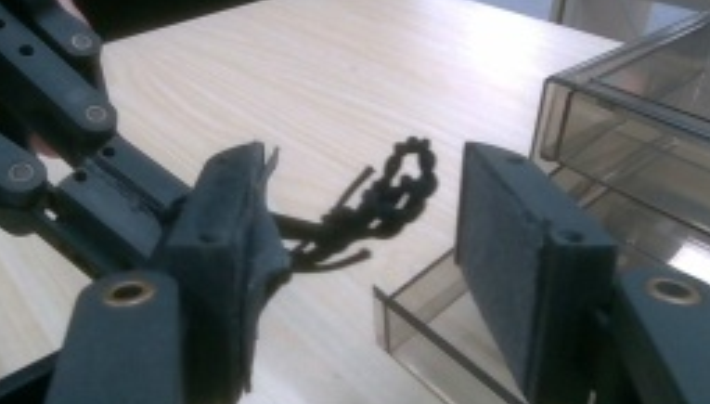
Quick one: depth of point column 4, row 346? No need to be exact. Tell me briefly.
It's roughly 25 cm from the lens.
Estimate depth: point column 265, row 62. No need to be exact. Tell me briefly.
Roughly 47 cm from the viewpoint.
What's the camera depth reading for point column 15, row 98? No need to be exact. Tell me briefly.
Depth: 14 cm.
Estimate how far from the lens point column 101, row 135 is. No need to be exact. Tell me briefly.
About 14 cm.
Estimate depth: point column 636, row 293. No need to be exact. Tell me briefly.
The camera is 7 cm from point column 636, row 293.
Which one's further back, point column 154, row 402 or point column 268, row 62? Tell me briefly.
That would be point column 268, row 62.
